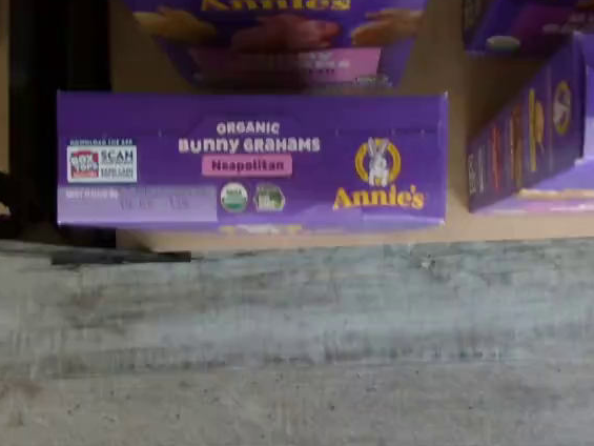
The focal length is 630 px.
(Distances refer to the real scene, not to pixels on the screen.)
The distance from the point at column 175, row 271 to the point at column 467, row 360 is 9.2 inches.
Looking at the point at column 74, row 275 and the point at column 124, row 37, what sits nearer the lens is the point at column 124, row 37.
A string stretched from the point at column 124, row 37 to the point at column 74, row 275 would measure 7.5 inches.
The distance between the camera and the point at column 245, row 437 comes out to 19.0 inches.
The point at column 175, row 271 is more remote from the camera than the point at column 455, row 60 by 3.1 inches.
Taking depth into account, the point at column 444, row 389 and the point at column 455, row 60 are 9.3 inches apart.
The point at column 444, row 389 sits 18.6 inches from the camera.
